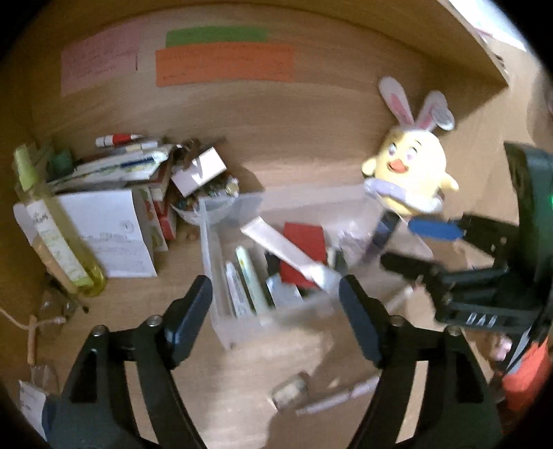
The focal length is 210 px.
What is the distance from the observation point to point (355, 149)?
0.406m

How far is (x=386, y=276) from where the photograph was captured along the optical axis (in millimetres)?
192

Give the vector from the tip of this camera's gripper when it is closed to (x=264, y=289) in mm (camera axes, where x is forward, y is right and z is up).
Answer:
(111, -14, -42)

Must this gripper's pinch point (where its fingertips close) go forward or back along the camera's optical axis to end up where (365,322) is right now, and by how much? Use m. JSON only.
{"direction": "back", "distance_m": 0.054}

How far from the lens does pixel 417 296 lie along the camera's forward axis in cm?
24.7

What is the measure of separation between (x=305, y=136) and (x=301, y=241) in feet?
0.663

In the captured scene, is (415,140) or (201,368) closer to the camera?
(201,368)

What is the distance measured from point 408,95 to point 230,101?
1.244 ft

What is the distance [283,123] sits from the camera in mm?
330

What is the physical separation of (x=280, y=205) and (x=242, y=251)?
81 millimetres

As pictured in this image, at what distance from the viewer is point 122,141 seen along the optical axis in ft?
0.780

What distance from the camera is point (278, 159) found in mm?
373

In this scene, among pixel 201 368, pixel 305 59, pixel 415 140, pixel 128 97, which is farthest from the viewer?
pixel 415 140

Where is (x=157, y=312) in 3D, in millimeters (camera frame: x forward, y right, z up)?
(209, -142, -106)

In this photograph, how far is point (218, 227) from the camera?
28.4 cm

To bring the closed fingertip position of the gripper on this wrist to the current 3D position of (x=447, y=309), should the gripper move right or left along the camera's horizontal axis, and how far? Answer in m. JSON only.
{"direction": "right", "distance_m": 0.097}

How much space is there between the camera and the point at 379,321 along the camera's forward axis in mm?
72

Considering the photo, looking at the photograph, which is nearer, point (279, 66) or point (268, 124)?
point (279, 66)

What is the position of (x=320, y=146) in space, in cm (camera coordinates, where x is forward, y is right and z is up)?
(38.1, 8.3, 14.7)

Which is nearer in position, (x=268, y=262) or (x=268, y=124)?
(x=268, y=262)

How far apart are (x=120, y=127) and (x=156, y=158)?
13.0cm

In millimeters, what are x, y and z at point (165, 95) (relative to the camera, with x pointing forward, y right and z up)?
(237, -162, 188)

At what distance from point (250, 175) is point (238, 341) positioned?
0.278 m

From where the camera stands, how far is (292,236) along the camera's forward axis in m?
0.273

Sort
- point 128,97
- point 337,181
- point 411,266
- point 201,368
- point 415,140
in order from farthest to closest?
point 337,181 > point 415,140 > point 128,97 > point 201,368 > point 411,266

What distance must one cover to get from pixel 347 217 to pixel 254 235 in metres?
0.176

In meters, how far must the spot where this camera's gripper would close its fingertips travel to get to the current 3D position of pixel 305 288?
0.083
